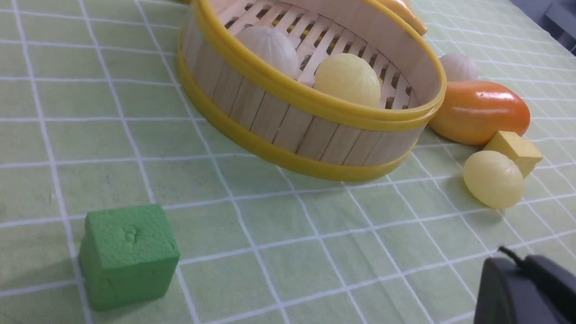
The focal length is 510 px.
Prompt: What distance separates point 152,22 from the camera?
[a] 61.8 cm
[b] 87.8 cm
[c] 30.6 cm
[d] 43.5 cm
Response: d

Prompt: Which lies at the greater depth: point 294,56 or point 221,250?
[a] point 294,56
[b] point 221,250
Response: a

Prompt: Looking at this photo, what's the depth of point 204,26?
[a] 52.0 cm
[b] 111.9 cm
[c] 35.5 cm
[d] 76.3 cm
Response: c

